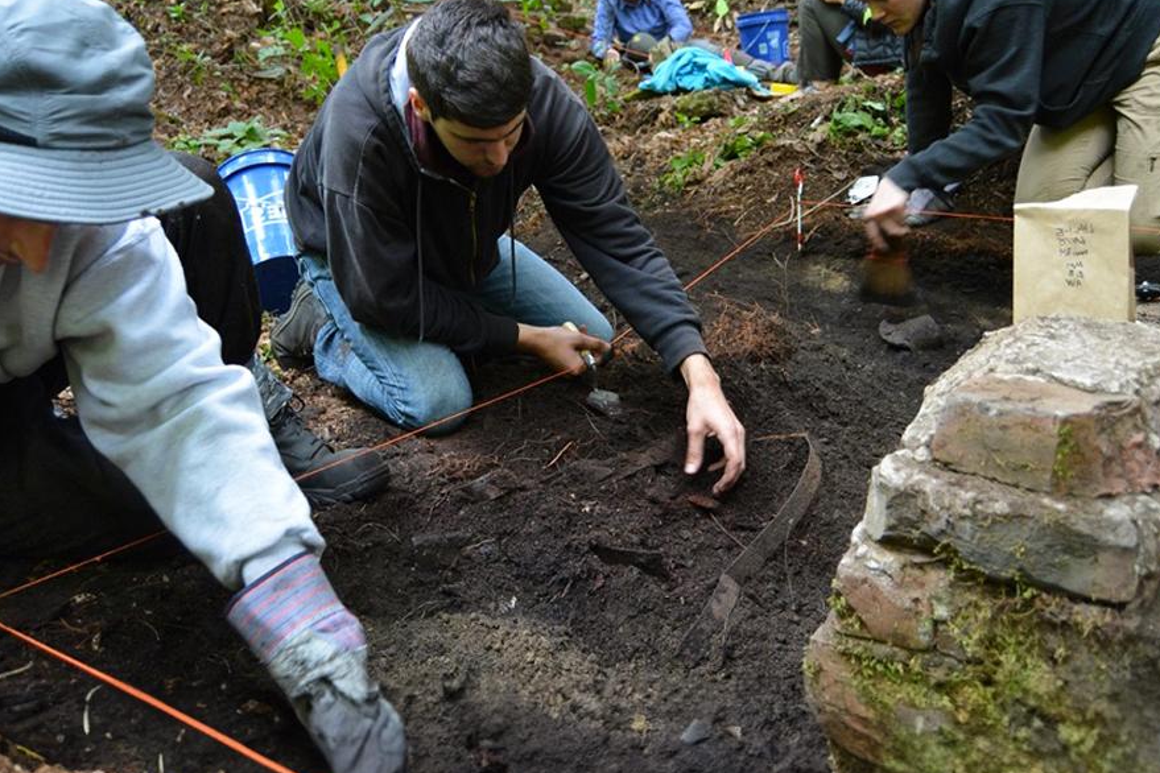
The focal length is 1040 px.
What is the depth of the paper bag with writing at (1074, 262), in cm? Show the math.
Opposite edges: (1092, 188), (1092, 320)
Real size ~ 23.2 cm
Apparent size = 320 - 188 = 132 px
Distance from the camera = focal length * real size / apparent size = 1040 * 23.2 / 132 = 182.8 cm
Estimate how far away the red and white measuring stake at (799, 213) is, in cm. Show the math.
Opposite edges: (799, 167), (799, 251)
Real size ~ 34.1 cm
Apparent size = 251 - 167 = 84 px
Distance from the camera = focal length * real size / apparent size = 1040 * 34.1 / 84 = 422.2 cm
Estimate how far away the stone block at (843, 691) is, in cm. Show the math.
Opposite edges: (814, 632), (880, 764)
Real size ~ 21.9 cm
Apparent size = sqrt((880 - 814)**2 + (764 - 632)**2) = 148 px
Distance from the camera = focal length * real size / apparent size = 1040 * 21.9 / 148 = 153.9 cm
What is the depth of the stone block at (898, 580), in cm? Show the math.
Opposite edges: (837, 566), (948, 619)
Real size ~ 17.5 cm
Apparent size = sqrt((948 - 837)**2 + (619 - 566)**2) = 123 px
Distance from the camera = focal length * real size / apparent size = 1040 * 17.5 / 123 = 148.0 cm
